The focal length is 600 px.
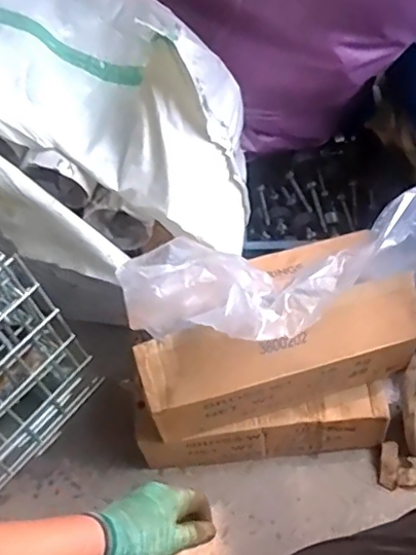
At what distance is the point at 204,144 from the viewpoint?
798 mm

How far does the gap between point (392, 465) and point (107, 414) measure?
46.0 centimetres

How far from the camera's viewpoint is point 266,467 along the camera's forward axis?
91.3 cm

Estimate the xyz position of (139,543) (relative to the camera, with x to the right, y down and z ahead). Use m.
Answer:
(-0.067, 0.264, 0.579)

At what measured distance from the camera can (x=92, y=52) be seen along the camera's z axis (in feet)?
2.785

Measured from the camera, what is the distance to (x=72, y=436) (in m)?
0.960

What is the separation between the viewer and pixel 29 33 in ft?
2.738

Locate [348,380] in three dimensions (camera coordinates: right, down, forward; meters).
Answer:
(0.202, 0.149, 0.827)

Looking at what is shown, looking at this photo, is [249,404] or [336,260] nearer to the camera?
[336,260]

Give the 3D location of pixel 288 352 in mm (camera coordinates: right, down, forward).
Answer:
(103, 97, 750)

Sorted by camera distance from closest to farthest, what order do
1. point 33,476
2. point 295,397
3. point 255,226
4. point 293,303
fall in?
point 293,303, point 295,397, point 33,476, point 255,226

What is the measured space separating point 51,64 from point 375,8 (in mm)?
410

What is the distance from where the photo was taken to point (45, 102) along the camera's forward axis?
0.791 meters

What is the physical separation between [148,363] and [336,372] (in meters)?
0.253

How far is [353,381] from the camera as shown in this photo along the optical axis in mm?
831

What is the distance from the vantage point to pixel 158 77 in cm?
72.4

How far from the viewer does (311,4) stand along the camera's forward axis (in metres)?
0.778

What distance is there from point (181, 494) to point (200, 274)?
0.802 feet

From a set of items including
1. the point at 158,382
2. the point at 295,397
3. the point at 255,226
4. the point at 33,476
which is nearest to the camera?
the point at 158,382

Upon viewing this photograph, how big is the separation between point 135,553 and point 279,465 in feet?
1.263

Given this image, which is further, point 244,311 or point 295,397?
point 295,397

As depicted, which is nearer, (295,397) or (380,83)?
(295,397)

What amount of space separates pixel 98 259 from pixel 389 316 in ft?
1.348
